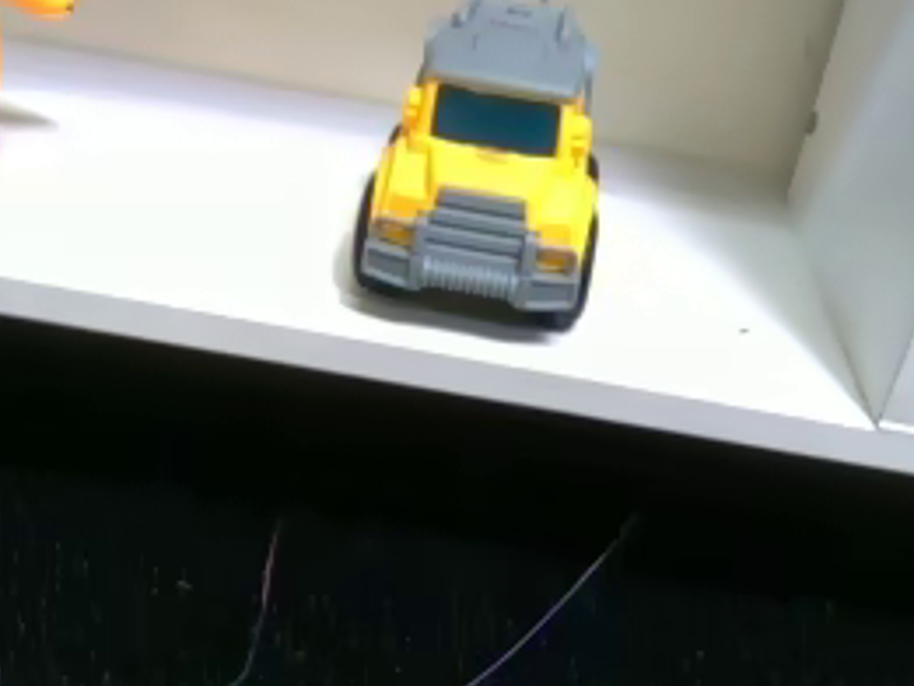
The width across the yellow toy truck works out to 53 mm.
